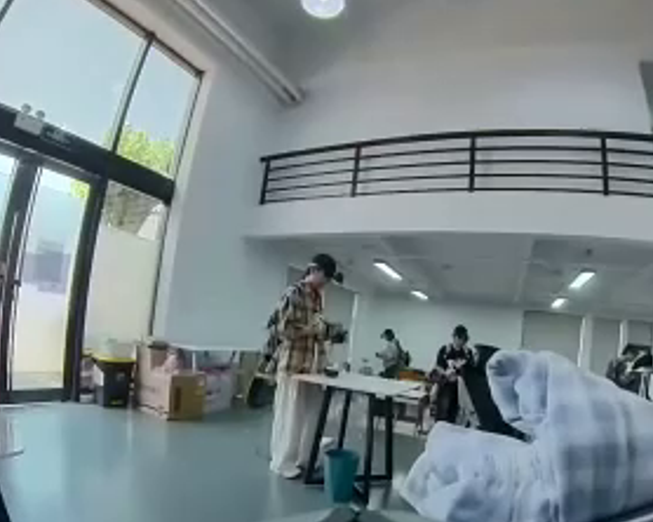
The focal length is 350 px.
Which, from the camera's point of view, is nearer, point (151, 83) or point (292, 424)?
point (292, 424)

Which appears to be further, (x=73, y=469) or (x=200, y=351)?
(x=200, y=351)

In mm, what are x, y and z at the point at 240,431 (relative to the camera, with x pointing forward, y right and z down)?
(2969, -812, 1535)

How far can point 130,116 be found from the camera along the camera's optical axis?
12.410ft

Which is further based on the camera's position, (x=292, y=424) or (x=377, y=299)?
(x=377, y=299)

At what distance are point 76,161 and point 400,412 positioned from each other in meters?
4.32

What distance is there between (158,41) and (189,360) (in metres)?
3.83

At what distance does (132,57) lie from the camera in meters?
3.75

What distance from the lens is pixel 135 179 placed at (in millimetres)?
3771

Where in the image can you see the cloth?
[546,450]

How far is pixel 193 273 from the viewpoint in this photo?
4159 millimetres

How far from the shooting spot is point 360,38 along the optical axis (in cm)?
498.6

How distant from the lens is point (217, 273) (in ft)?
14.64

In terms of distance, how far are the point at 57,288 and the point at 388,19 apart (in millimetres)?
5328

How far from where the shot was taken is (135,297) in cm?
374.8

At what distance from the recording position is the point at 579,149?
329.6 cm

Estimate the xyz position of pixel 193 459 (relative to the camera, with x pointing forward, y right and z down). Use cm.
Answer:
(214.1, -95.0, 133.9)

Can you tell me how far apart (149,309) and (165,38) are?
325.7cm
